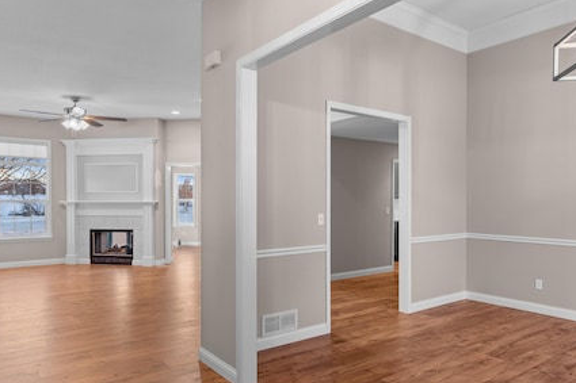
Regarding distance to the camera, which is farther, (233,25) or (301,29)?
(233,25)

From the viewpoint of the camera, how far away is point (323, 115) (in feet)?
13.5

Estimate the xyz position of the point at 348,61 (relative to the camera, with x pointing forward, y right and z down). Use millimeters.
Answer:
(4338, 627, -1321)

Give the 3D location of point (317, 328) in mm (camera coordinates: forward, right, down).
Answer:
(3983, 295, 1351)

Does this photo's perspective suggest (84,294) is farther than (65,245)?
No

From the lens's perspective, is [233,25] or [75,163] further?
[75,163]

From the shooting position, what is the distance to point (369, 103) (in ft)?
14.7

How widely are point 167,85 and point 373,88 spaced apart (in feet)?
11.2

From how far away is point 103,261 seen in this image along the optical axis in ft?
29.2

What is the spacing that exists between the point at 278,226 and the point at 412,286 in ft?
6.51

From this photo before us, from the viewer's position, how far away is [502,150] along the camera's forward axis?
505 cm

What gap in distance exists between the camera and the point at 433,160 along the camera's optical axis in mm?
5039

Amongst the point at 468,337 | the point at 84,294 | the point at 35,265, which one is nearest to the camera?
the point at 468,337

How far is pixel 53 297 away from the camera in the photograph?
5677mm

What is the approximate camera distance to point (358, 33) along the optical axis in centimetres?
441

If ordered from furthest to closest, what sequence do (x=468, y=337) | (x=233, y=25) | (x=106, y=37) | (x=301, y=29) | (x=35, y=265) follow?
(x=35, y=265) > (x=106, y=37) > (x=468, y=337) > (x=233, y=25) > (x=301, y=29)

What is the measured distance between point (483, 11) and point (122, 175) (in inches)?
292

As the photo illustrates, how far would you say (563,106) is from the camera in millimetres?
4560

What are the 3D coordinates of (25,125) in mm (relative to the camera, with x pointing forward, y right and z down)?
(8671, -5414, -1346)

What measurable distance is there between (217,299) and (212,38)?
6.77 feet

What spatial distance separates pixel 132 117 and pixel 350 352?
737 cm

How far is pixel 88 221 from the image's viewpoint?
29.6ft

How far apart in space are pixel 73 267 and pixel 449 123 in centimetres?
750
